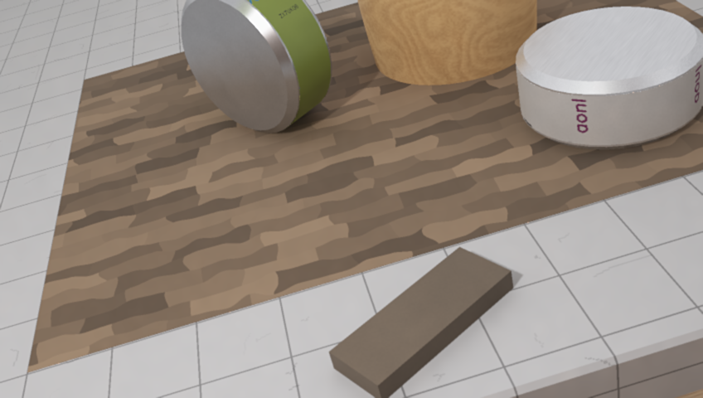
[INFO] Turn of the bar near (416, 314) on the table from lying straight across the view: 42°
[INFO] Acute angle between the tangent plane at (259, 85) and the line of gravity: 0°
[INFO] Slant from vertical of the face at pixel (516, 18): 3°
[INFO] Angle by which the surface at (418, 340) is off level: 0°
